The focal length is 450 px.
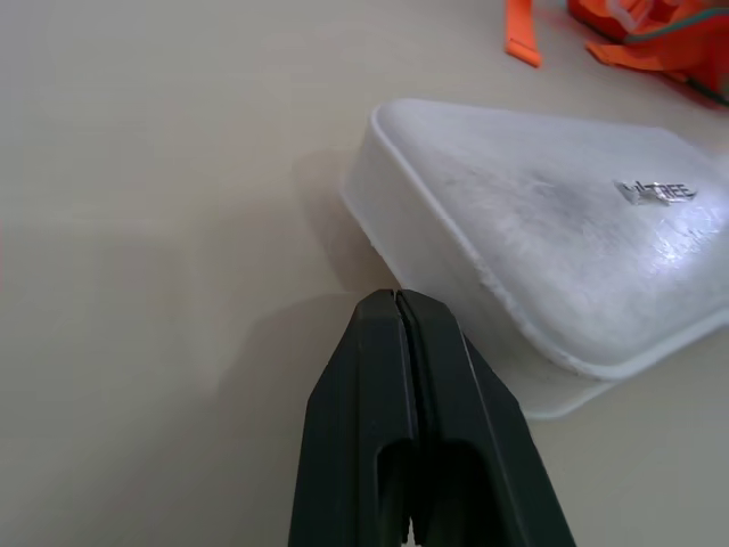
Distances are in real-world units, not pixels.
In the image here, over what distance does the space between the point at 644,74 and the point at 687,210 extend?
32.4cm

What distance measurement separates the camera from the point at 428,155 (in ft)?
0.335

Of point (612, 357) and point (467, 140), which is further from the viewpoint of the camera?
point (467, 140)

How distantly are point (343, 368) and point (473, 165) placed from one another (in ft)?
0.203

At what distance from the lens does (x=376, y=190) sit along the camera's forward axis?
110 millimetres

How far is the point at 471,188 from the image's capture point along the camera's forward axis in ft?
0.325

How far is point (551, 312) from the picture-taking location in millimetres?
82

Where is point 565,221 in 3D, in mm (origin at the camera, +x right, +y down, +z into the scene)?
(47, -13, 104)

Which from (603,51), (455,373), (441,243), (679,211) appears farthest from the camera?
(603,51)

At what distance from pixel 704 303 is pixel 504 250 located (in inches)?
2.30

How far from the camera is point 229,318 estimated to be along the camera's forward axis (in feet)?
0.340

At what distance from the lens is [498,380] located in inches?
2.68

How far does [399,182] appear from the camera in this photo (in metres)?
0.103

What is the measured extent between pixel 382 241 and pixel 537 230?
0.036m

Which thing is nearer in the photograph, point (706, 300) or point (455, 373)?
point (455, 373)

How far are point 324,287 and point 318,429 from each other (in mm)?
60

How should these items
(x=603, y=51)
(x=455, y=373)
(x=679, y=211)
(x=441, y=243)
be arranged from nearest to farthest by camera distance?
(x=455, y=373), (x=441, y=243), (x=679, y=211), (x=603, y=51)

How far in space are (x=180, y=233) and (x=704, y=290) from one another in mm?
132

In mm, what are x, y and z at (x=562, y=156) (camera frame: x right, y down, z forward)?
(57, -34, 128)

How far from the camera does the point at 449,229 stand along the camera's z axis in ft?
0.304

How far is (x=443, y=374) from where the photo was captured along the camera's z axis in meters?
0.065

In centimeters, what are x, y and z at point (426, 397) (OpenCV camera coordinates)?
(0.9, 1.7, 6.3)

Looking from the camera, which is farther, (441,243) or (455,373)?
(441,243)
